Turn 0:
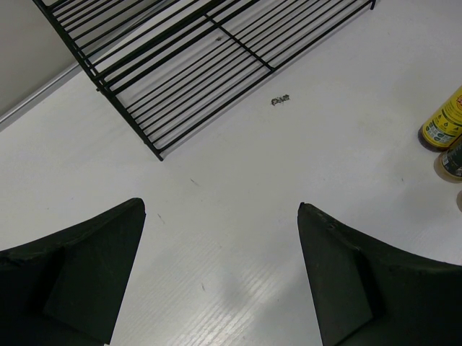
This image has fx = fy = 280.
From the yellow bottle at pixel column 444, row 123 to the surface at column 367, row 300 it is 0.34 m.
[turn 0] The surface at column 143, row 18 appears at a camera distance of 0.54 m.
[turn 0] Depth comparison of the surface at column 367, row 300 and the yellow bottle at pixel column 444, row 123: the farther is the yellow bottle at pixel column 444, row 123.
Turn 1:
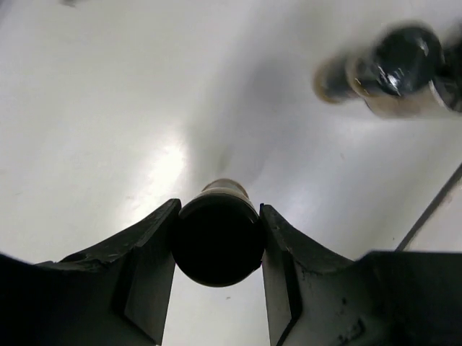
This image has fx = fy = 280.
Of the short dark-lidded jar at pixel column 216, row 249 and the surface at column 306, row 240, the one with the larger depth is the short dark-lidded jar at pixel column 216, row 249.
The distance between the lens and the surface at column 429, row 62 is 0.16 m.
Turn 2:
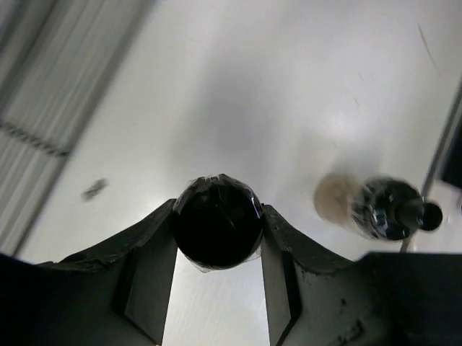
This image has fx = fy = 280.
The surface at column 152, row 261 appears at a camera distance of 0.10 m.
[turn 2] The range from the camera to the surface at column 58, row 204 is 0.31 m.
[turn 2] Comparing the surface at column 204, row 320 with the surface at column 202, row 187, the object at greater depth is the surface at column 204, row 320.
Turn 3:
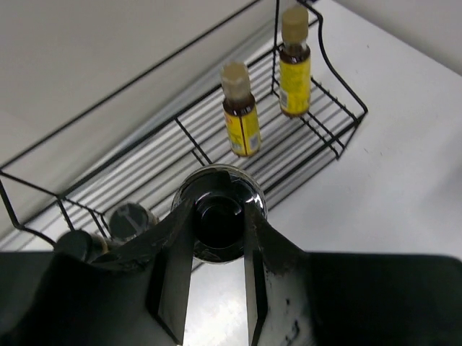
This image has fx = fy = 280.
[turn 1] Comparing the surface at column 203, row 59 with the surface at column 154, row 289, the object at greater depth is the surface at column 203, row 59.
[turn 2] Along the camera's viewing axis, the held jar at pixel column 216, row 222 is 0.12 m out.
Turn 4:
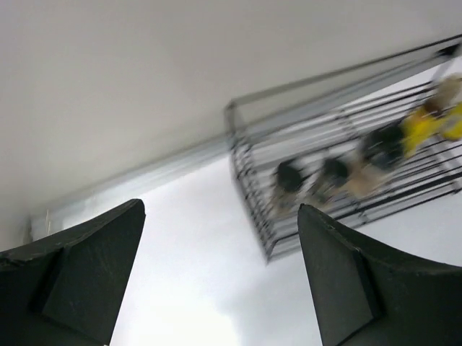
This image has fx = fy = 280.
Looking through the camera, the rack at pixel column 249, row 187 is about 0.61 m away.
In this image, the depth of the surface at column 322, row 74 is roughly 0.64 m.
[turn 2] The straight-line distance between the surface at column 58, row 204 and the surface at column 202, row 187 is 0.26 m.
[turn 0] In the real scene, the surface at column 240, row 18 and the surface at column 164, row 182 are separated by 0.32 m, point to point.
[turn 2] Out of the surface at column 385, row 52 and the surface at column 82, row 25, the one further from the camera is the surface at column 385, row 52.
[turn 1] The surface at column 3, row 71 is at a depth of 0.24 m.
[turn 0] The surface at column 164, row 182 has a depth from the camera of 0.39 m.
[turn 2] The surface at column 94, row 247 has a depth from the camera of 0.08 m.
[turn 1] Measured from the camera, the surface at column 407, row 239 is 0.29 m away.
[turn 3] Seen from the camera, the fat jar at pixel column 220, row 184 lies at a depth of 0.16 m.
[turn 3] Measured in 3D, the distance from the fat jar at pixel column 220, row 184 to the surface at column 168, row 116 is 0.50 m.
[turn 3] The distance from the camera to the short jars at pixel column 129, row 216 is 0.28 m.
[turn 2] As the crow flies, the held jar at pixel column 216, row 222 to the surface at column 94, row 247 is 0.05 m.
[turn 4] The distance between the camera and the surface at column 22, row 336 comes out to 0.07 m.
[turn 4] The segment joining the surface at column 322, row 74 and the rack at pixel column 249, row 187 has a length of 0.31 m.
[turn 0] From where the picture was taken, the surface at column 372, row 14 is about 0.46 m away.
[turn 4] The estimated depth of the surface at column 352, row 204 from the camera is 0.58 m.
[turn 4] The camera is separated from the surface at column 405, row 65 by 0.75 m.
